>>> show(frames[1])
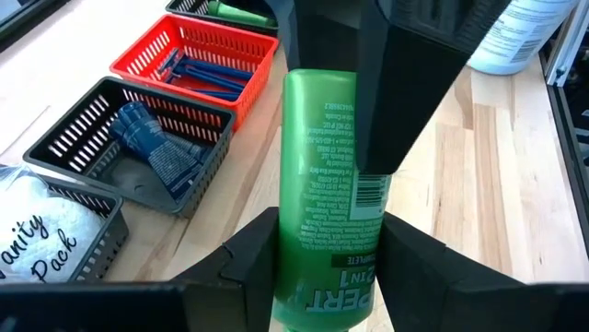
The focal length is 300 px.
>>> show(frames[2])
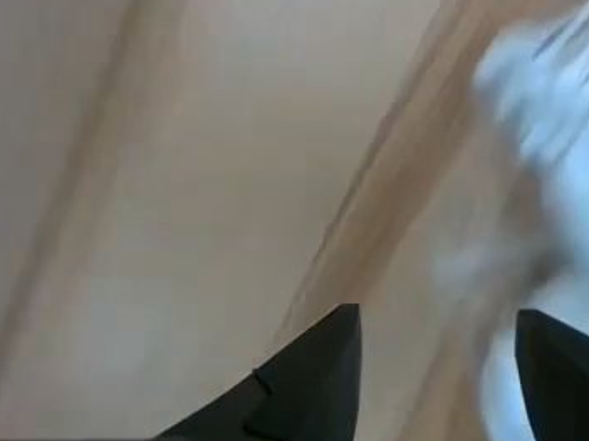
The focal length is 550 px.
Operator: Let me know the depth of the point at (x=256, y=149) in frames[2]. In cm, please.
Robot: 11.8 cm
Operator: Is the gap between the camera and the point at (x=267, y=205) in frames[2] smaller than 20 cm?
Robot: Yes
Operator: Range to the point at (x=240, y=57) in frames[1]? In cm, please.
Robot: 37.1 cm
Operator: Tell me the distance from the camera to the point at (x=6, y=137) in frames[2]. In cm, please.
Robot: 10.7 cm
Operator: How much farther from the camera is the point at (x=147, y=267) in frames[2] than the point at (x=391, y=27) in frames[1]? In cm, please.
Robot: 5.8 cm
